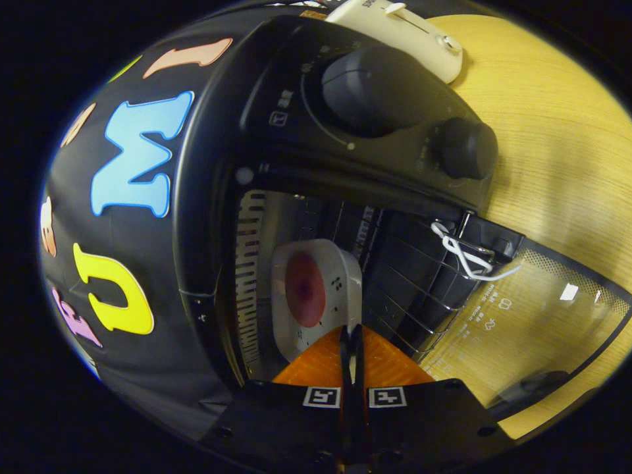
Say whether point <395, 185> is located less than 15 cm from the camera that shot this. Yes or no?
Yes.
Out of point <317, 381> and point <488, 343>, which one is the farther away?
Point <488, 343>.
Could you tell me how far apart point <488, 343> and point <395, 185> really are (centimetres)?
16.2 cm.
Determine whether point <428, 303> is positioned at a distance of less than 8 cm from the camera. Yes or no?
No.
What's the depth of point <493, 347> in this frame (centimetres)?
9.9 cm.
